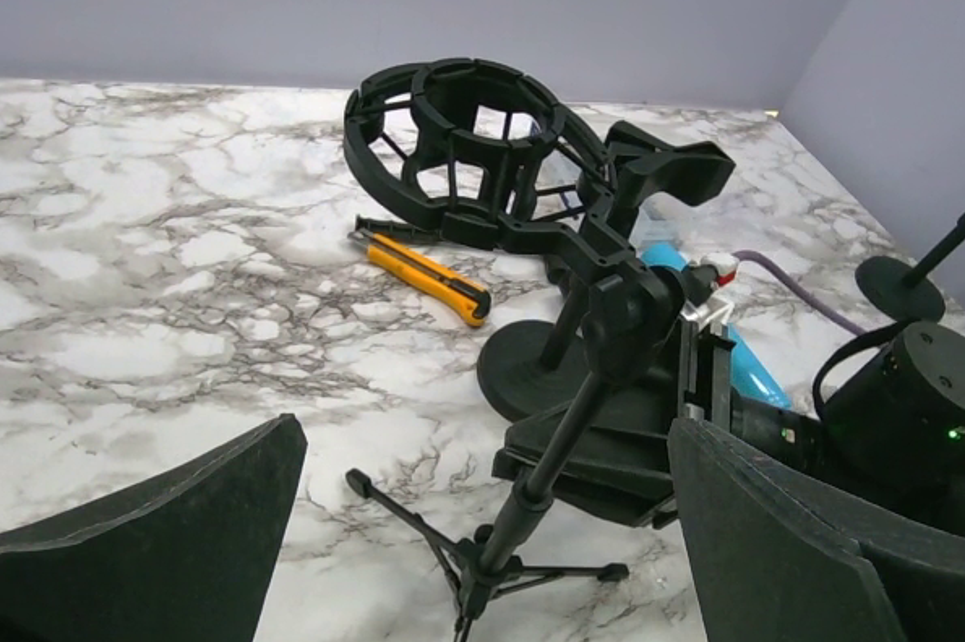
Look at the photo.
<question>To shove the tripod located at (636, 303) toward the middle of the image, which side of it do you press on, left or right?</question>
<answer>right</answer>
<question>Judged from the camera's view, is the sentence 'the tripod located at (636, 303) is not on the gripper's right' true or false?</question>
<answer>false</answer>
